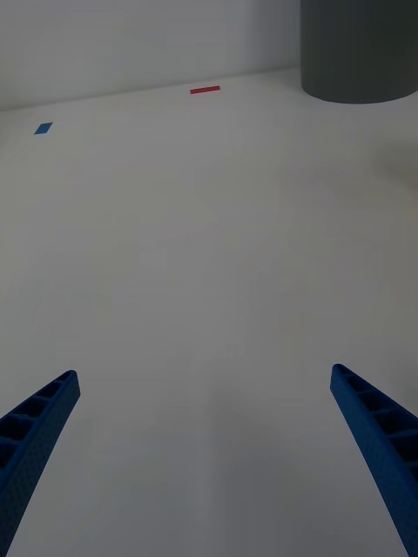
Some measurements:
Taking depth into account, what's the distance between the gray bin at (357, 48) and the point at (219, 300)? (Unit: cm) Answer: 35 centimetres
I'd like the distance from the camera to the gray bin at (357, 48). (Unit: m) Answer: 0.38 metres
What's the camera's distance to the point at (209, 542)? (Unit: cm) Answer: 15 centimetres
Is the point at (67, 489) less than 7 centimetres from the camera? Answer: no
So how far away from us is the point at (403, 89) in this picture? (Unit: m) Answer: 0.41 metres
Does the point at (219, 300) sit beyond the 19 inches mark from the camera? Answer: no
